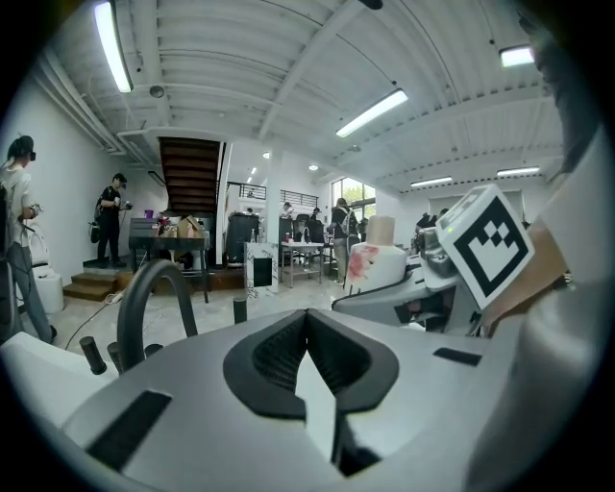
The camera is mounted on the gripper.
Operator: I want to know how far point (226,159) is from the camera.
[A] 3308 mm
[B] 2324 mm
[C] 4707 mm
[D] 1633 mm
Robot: B
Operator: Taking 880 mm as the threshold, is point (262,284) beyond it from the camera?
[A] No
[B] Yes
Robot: B
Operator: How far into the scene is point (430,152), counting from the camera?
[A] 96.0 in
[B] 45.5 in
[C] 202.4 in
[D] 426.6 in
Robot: A
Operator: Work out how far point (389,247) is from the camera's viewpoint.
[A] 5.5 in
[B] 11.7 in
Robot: A
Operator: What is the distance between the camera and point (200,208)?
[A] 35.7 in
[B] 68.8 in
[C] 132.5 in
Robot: C
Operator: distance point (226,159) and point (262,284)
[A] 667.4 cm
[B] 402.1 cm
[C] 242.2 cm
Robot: C
